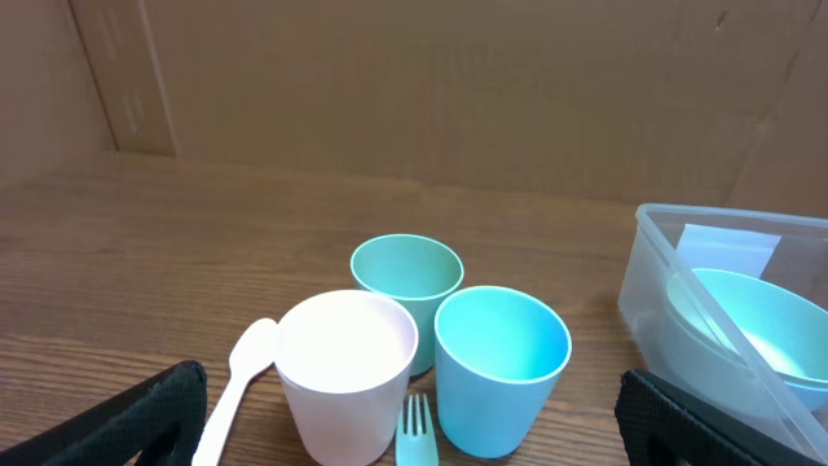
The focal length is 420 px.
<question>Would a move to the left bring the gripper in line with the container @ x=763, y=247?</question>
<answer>No</answer>
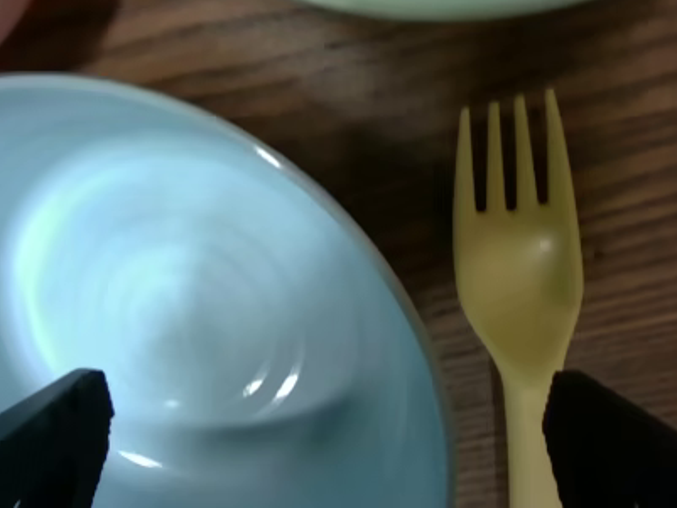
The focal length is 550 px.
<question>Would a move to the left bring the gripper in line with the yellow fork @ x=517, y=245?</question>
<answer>No</answer>
